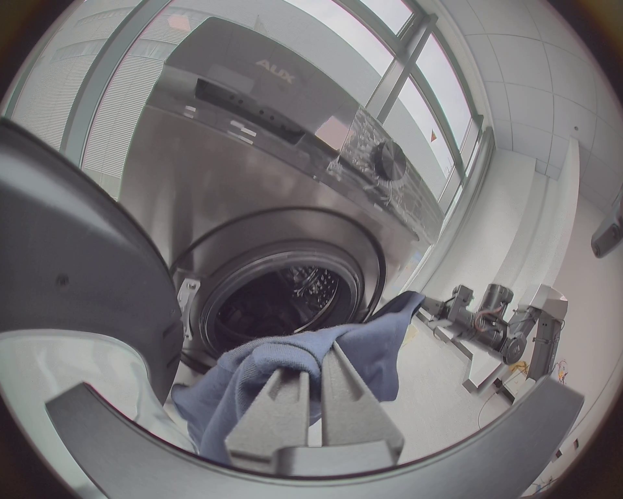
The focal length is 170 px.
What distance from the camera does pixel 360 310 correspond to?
0.403 metres

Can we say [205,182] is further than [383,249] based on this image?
No

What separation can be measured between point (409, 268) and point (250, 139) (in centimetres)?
44.8

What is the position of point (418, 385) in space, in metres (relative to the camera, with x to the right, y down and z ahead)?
(0.776, 0.977, 0.865)

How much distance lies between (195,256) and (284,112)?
0.194 metres

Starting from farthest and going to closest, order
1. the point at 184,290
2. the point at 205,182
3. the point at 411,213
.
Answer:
the point at 411,213 > the point at 184,290 > the point at 205,182

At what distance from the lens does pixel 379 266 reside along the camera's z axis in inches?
13.52

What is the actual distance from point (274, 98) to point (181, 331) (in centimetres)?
29.0

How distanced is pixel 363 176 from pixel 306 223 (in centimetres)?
10.3

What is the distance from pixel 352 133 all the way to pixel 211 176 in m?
0.175

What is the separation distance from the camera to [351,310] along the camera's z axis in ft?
1.248

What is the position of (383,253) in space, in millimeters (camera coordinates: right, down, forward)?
(148, 8, 325)

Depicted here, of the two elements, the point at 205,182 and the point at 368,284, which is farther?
the point at 368,284

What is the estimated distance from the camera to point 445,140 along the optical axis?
128.8 centimetres

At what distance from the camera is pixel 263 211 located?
196 mm

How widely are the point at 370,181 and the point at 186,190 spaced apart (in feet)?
0.765

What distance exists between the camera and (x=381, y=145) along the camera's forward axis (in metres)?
0.205

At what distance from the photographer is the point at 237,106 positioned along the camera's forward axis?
12.7 cm

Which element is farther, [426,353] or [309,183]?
[426,353]

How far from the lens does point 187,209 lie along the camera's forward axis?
15.7 cm

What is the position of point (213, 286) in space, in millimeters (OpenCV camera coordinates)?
(-136, 53, 216)

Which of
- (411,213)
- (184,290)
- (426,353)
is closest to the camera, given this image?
(184,290)

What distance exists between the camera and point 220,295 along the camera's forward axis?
220mm
